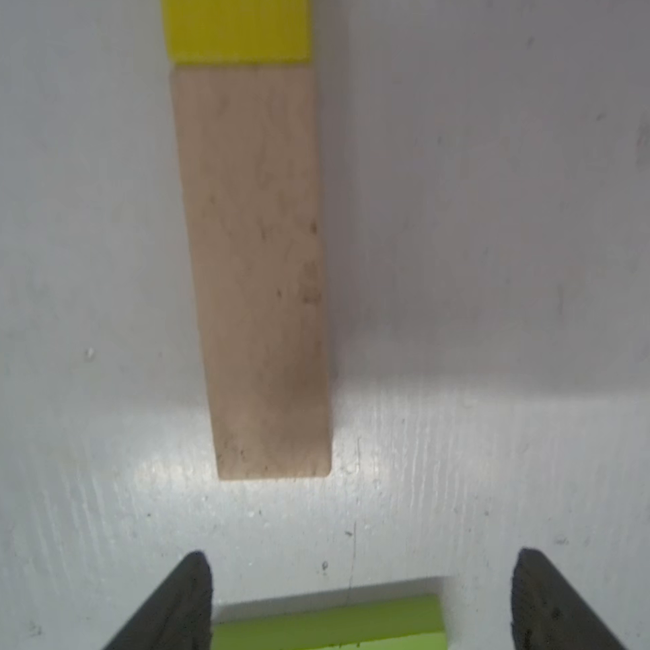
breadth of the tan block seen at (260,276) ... 2.9 centimeters
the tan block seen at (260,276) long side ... 8.8 centimeters
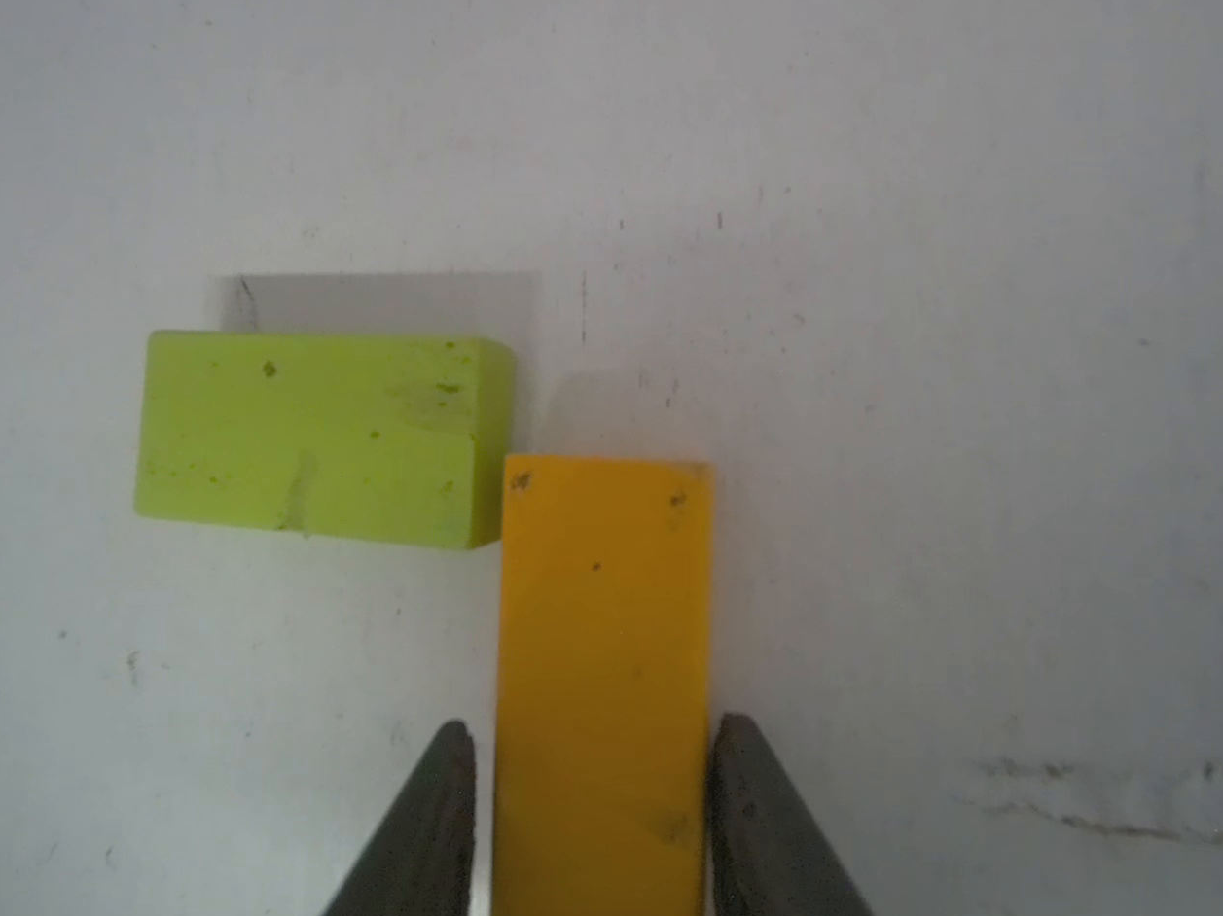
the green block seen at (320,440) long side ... 5.8 centimeters
